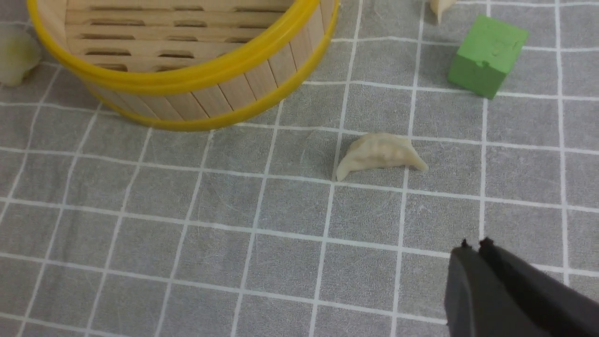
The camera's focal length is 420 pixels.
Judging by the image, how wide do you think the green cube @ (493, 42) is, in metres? 0.034
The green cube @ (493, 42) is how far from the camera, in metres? 0.273
